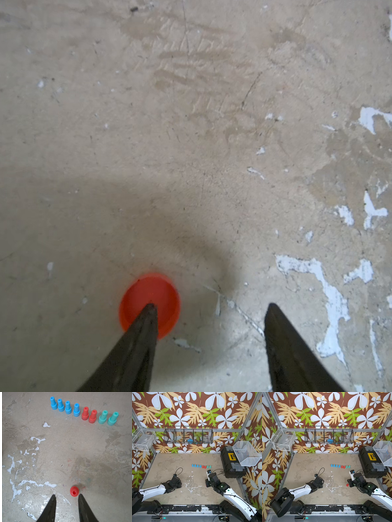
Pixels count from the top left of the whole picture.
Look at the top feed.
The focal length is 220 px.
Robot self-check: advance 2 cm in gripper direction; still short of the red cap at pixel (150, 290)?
no

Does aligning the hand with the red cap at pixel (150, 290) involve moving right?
no

